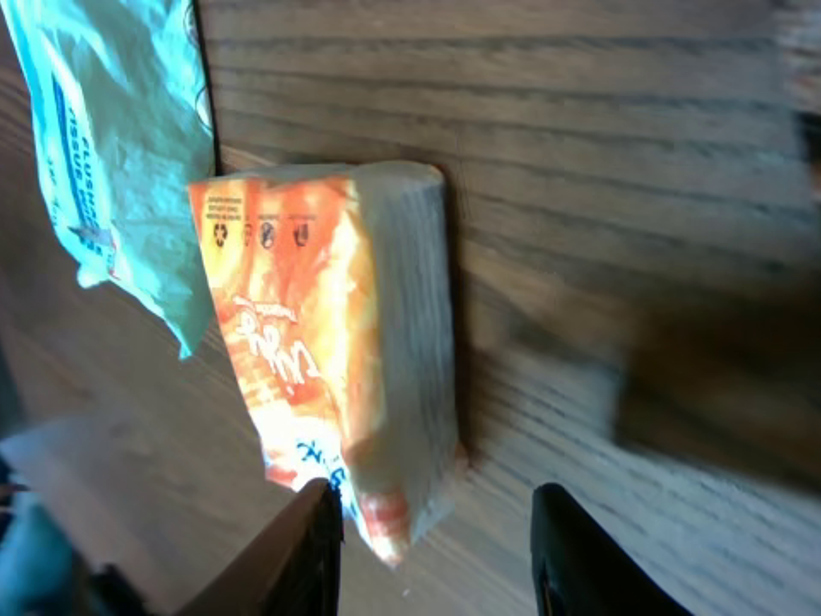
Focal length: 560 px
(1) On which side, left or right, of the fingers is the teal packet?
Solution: left
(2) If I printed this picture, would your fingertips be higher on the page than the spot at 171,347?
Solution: no
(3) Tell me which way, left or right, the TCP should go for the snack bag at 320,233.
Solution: left
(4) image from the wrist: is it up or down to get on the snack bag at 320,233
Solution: up
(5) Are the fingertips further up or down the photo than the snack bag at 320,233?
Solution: down
